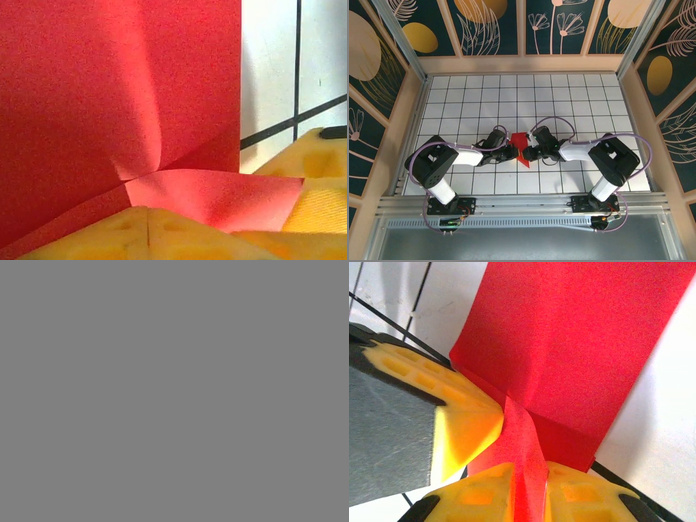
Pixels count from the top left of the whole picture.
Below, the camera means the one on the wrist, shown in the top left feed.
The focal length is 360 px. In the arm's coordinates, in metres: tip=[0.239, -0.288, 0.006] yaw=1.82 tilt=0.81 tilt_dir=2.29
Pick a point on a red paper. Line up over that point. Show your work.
Red paper: at (32, 42)
Spot straight below the gripper: (139, 224)
Error right in the picture ~ -0.029 m
Error up in the picture ~ 0.048 m
Picture right, in the arm's axes = (cos(yaw), sin(yaw)) = (cos(1.82), sin(1.82)) = (-0.247, 0.969)
Picture up, in the arm's axes = (-sin(yaw), cos(yaw)) = (-0.969, -0.247)
Move = error right * picture right + error up * picture up = -0.029 * (-0.247, 0.969) + 0.048 * (-0.969, -0.247) = (-0.039, -0.040) m
New position = tip + move = (0.239, -0.288) + (-0.039, -0.040) = (0.200, -0.328) m
Distance to move = sqrt((-0.039)**2 + (-0.040)**2) = 0.056 m
Lined up already (within 0.02 m)? 0.056 >= 0.02, so no
